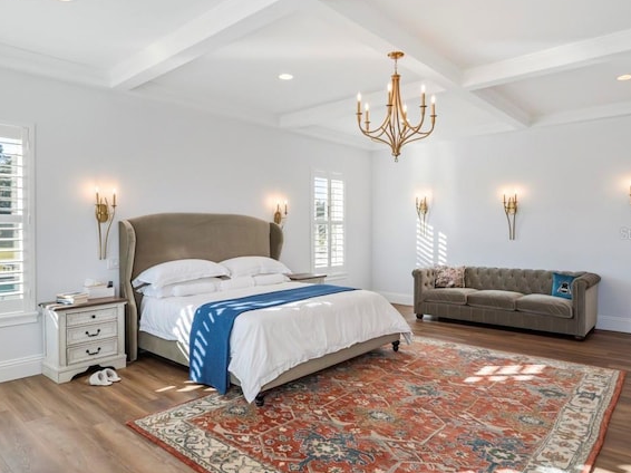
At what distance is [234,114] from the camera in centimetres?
593

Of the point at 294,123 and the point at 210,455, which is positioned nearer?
the point at 210,455

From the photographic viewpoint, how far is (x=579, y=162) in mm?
6181

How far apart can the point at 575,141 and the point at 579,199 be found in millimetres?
817

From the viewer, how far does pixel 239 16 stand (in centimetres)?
316

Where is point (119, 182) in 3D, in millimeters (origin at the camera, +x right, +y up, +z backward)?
(-2124, 588, -4907)

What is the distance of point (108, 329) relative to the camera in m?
4.39

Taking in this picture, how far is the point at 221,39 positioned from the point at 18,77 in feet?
7.09

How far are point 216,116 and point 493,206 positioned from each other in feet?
14.4

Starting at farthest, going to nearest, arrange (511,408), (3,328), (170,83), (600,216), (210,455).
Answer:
(600,216) → (170,83) → (3,328) → (511,408) → (210,455)

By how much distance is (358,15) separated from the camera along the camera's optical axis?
3.16 metres

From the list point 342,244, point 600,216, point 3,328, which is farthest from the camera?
point 342,244

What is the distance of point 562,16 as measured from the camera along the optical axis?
3.34 metres

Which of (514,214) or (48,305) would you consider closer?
(48,305)

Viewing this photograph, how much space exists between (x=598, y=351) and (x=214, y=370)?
4192 millimetres

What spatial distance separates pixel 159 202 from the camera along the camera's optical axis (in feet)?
17.3

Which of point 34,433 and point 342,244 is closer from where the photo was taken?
point 34,433

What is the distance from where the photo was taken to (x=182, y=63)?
394 cm

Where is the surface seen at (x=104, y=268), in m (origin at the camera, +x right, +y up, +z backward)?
(-2.24, -0.34, -4.81)

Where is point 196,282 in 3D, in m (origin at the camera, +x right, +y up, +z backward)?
(-1.30, -0.51, -4.94)

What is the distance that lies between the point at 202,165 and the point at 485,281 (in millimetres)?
4472

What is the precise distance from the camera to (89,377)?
4173 mm

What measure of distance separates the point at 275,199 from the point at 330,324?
3001 millimetres
